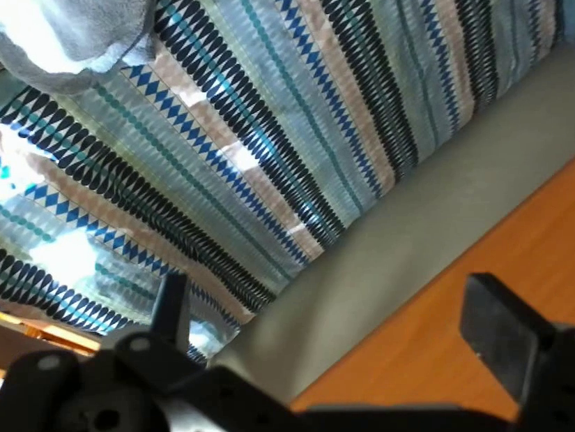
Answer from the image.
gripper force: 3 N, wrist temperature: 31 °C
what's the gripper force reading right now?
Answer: 3 N
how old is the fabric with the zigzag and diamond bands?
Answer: i can't tell its age from a photo.
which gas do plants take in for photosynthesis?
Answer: carbon dioxide
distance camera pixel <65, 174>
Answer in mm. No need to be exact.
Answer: Looks like 953 millimetres.
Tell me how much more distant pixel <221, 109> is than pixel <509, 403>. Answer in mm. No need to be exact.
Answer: 691 millimetres, approximately.
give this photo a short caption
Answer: gripper above a striped patterned bedspread
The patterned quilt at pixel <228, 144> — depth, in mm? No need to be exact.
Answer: Somewhere near 1151 millimetres.
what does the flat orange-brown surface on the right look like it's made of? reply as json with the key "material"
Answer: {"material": "wood"}
